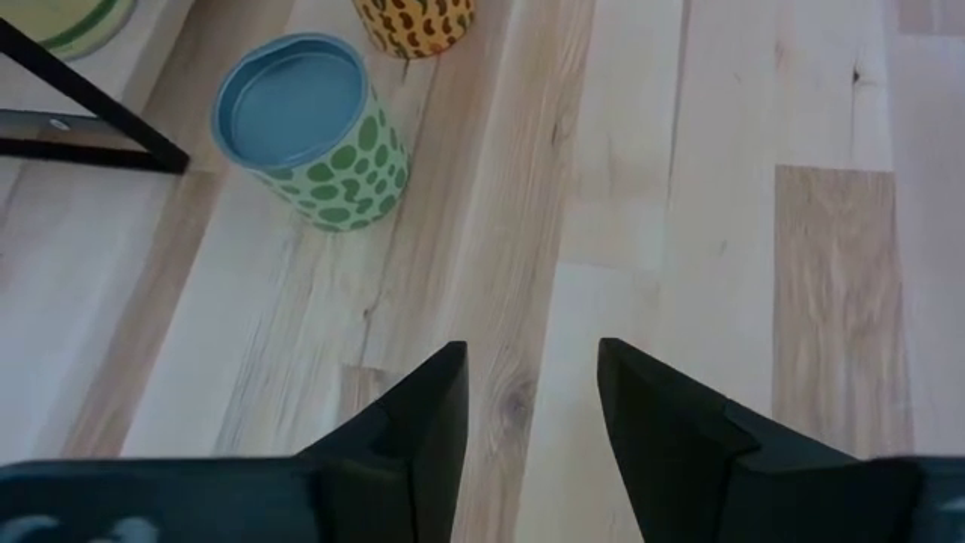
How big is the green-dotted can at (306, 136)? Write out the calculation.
Physical size: about 8.2 cm
Edges: (262, 47), (352, 227)
Size in pixels = sqrt((352 - 262)^2 + (227 - 47)^2) = 201 px
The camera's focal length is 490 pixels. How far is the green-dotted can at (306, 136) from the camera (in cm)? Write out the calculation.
Distance from the camera = focal length * physical size / size in pixels = 490 * 8.2 / 201 = 20.0 cm
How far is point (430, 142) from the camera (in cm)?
24.2
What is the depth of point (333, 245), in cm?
23.1
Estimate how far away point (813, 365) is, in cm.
18.5
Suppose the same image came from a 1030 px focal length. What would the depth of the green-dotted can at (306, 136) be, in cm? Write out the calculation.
Distance from the camera = focal length * physical size / size in pixels = 1030 * 8.2 / 201 = 42.0 cm
